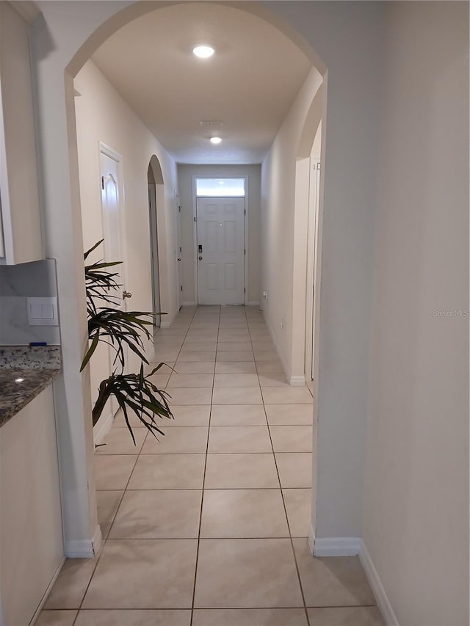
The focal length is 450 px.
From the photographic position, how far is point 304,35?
65.4 inches

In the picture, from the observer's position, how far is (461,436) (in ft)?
3.62

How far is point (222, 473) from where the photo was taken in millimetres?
2637

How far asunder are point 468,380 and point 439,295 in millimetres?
261

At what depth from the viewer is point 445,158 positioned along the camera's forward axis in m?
1.19

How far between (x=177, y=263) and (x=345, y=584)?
614cm

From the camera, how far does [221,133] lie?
16.5ft

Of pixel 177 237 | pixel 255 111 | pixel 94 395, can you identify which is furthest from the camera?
pixel 177 237

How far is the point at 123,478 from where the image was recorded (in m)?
2.59

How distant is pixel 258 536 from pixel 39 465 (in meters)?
1.05

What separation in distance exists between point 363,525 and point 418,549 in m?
0.64

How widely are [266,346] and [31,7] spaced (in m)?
4.17

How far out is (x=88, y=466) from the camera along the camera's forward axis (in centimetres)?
195

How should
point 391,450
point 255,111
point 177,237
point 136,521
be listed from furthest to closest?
1. point 177,237
2. point 255,111
3. point 136,521
4. point 391,450

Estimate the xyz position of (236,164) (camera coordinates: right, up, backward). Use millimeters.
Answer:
(31, 2490, -7527)

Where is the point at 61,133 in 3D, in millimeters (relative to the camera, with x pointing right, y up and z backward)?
(-658, 679, -1699)

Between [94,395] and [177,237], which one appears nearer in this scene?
[94,395]

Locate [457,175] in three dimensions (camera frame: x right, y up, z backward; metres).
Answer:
(0.56, 0.35, -1.13)

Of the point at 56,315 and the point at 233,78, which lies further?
the point at 233,78

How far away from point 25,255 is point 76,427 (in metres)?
0.76

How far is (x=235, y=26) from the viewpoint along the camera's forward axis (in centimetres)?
236

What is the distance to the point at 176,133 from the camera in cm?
498
